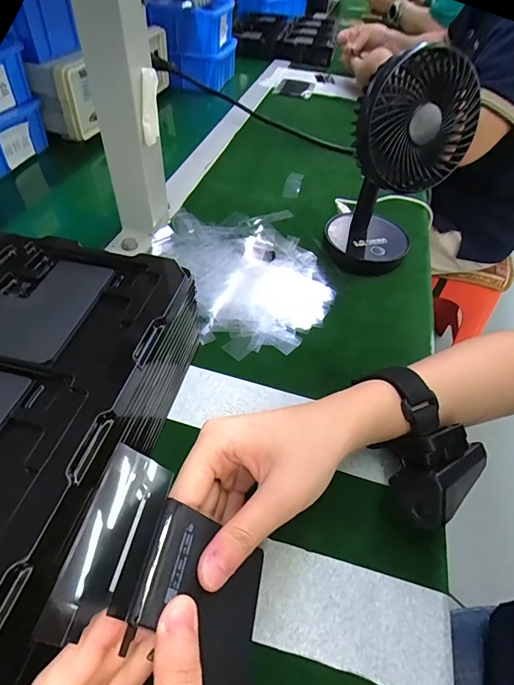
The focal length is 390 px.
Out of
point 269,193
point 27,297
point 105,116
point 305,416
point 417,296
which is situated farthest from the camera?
point 269,193

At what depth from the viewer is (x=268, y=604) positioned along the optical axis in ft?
0.72

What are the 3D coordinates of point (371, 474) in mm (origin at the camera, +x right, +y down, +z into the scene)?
(81, 93, 273)

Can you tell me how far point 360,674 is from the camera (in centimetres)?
20.3

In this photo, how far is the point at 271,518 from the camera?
0.609ft

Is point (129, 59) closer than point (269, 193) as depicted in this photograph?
Yes

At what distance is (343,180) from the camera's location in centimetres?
55.1

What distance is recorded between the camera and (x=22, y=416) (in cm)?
20.4

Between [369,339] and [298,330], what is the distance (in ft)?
0.21

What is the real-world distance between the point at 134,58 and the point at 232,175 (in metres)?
0.23

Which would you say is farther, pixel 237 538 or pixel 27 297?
pixel 27 297

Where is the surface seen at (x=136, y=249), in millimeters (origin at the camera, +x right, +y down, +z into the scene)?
(-129, -100, 417)

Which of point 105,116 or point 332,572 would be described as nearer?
point 332,572

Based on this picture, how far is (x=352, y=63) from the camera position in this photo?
2.917 feet

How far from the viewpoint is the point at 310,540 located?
9.57 inches

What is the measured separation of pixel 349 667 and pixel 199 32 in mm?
888

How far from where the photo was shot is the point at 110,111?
13.52 inches

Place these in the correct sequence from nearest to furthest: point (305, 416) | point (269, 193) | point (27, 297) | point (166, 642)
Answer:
point (166, 642)
point (305, 416)
point (27, 297)
point (269, 193)

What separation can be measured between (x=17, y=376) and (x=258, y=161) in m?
0.44

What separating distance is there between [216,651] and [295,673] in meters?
0.04

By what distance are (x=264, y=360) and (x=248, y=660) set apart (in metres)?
0.20

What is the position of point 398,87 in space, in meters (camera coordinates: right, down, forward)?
(0.110, -0.199, 0.302)

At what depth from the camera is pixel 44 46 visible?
495 millimetres
